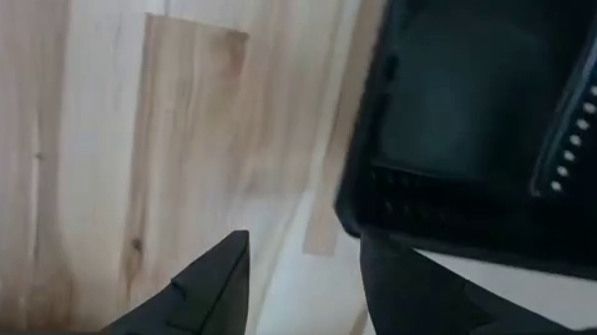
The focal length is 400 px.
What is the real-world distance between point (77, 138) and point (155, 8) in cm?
6.9

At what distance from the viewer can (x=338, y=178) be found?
200 millimetres

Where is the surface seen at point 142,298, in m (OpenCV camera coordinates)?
(-0.083, 0.069, 0.206)

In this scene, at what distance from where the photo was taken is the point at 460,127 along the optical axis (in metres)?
0.200

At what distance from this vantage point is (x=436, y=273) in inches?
3.14

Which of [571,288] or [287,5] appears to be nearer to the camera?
[287,5]

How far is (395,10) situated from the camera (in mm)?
182

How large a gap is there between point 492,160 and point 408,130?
0.151ft

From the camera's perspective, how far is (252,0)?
0.571 feet

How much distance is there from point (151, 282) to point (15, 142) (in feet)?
0.305

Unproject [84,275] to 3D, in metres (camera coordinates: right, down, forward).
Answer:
(-0.110, 0.056, 0.198)

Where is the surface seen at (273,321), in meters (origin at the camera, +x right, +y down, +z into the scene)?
(-0.014, 0.084, 0.217)

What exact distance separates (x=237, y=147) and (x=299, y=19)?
6.4 centimetres

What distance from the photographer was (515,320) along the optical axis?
0.063m

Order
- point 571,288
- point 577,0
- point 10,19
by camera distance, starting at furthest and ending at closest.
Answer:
point 571,288
point 577,0
point 10,19

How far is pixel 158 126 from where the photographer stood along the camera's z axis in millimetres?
183

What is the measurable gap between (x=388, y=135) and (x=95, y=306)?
17.4 cm

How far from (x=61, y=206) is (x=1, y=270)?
0.050 metres

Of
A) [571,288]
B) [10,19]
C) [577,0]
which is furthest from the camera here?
[571,288]

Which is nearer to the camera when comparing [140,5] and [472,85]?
[140,5]

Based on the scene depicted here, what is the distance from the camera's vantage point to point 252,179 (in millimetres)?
195

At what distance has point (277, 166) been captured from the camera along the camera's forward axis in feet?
0.638
